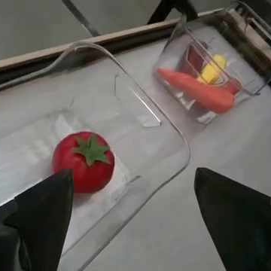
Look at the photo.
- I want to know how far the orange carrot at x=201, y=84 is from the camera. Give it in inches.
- Roughly 17.0in from the viewpoint.
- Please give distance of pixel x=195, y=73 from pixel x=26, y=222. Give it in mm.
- Around 403mm, point to point.
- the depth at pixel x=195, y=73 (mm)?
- It's 420mm away.
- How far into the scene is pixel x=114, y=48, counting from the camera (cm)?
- Somewhere near 43.0cm.
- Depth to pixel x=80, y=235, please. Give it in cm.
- It's 26.8cm away.
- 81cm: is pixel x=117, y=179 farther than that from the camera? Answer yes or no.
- no
